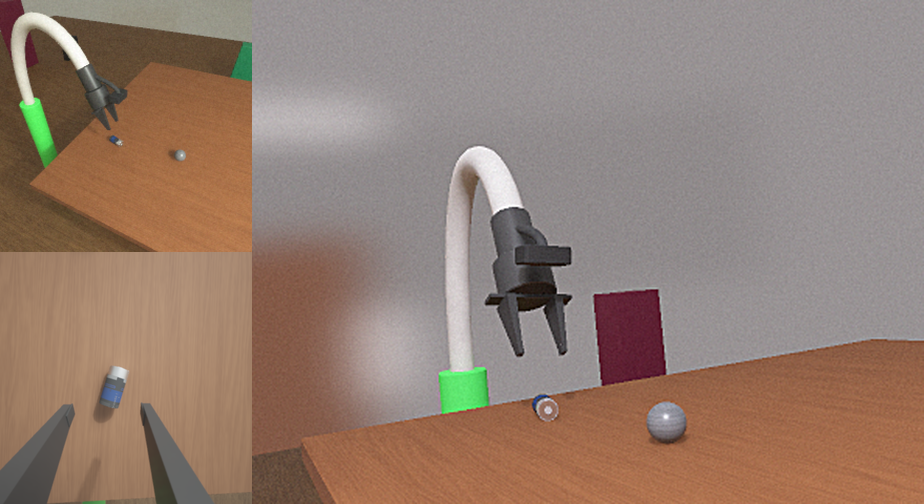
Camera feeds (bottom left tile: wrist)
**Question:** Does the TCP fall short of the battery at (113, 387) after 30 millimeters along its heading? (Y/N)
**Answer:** Y.

